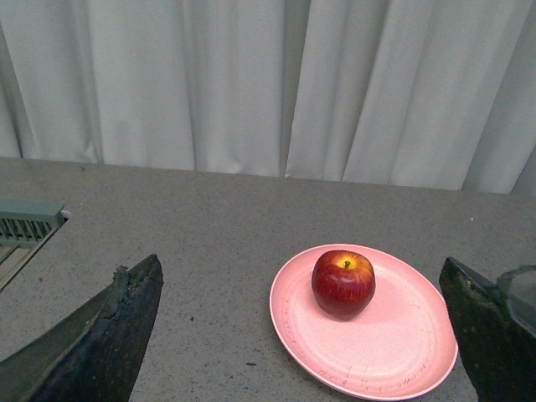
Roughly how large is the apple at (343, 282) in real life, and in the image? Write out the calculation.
Actual size ~ 8.4 cm
Endpoints: (343, 250), (343, 319)
Apparent size = 319 - 250 = 69 px
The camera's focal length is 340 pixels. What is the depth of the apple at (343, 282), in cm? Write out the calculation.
Distance = focal length * actual size / apparent size = 340 * 8.4 / 69 = 41.4 cm
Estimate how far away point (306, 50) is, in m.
0.58
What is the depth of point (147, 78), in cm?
64.8
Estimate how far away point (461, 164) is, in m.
0.71
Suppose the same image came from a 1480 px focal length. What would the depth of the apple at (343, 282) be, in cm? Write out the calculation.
Distance = focal length * actual size / apparent size = 1480 * 8.4 / 69 = 180.2 cm
